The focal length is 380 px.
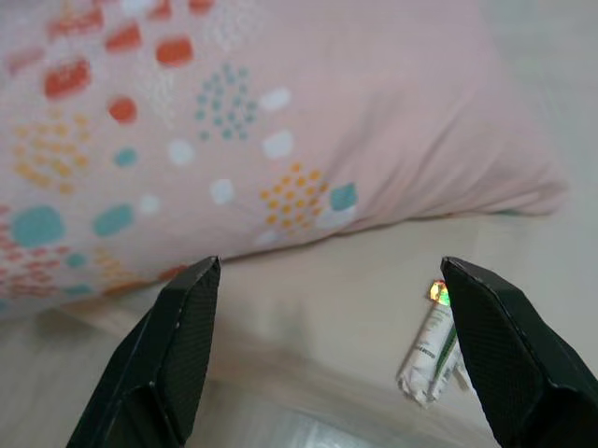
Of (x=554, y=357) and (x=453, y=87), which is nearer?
(x=554, y=357)

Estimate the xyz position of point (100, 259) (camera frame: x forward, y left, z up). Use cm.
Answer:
(25.0, 13.6, -2.9)

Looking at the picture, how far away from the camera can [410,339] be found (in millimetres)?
328

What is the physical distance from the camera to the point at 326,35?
314mm

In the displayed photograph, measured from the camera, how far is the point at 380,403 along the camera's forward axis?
1.004 feet

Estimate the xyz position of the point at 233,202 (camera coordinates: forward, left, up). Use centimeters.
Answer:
(26.4, 4.9, 1.0)

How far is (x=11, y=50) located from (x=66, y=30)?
4.4 cm

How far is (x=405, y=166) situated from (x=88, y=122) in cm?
23.1

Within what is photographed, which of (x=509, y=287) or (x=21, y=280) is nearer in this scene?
(x=509, y=287)

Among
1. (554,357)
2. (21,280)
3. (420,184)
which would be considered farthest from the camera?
(420,184)

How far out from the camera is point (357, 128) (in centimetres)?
28.4

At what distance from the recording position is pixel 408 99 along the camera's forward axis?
0.297 metres

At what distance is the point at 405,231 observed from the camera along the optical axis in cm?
37.9

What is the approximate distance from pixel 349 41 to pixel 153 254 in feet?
0.759

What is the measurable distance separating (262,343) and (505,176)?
0.828 ft

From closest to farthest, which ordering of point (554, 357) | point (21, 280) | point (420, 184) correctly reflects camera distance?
point (554, 357)
point (21, 280)
point (420, 184)

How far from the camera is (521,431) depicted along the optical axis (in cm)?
7.2

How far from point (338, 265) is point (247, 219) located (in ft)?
0.424

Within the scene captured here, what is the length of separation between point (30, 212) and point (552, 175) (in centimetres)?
40.3

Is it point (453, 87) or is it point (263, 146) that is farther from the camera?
point (453, 87)

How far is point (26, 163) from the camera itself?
24.4 centimetres

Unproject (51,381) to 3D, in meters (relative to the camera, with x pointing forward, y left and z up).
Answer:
(0.810, 0.550, -0.364)

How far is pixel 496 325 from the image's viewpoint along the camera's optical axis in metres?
0.081
